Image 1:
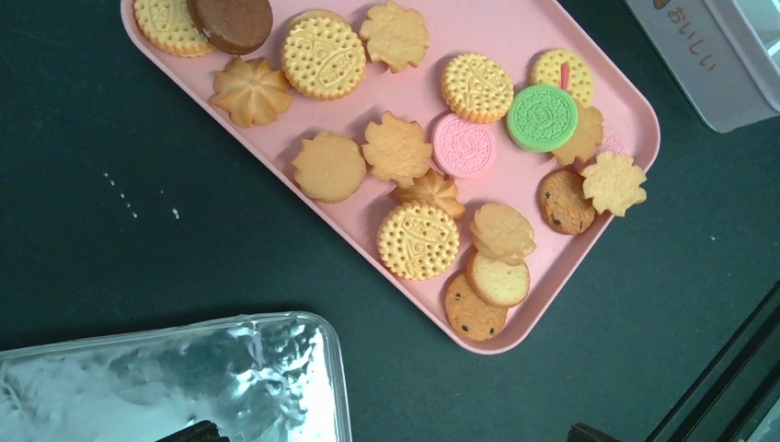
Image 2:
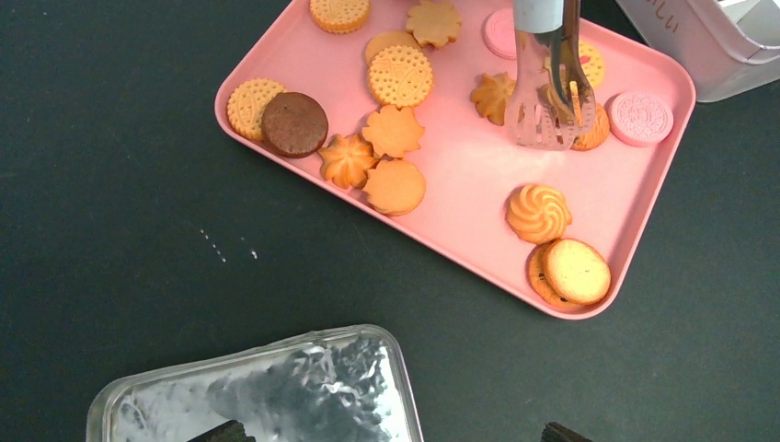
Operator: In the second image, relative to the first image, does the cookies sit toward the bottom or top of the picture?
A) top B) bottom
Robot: A)
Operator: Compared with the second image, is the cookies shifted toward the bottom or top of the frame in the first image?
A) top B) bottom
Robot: B)
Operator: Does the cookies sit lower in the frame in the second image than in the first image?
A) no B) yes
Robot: A)
